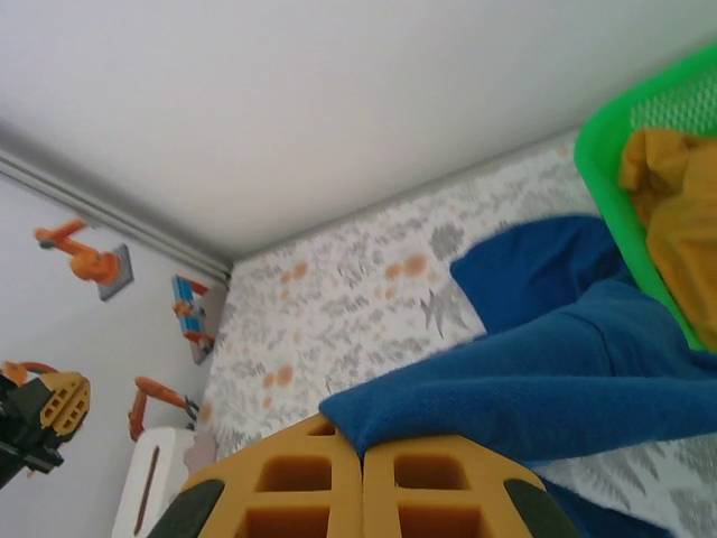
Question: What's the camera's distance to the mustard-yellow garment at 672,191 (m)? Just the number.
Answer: 0.451

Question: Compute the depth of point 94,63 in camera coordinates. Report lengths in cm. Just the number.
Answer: 61.2

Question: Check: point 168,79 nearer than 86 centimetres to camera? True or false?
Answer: True

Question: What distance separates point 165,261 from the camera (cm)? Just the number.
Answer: 95.9

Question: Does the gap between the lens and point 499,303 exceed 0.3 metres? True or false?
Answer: True

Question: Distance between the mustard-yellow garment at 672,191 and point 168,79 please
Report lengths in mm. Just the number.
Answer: 643

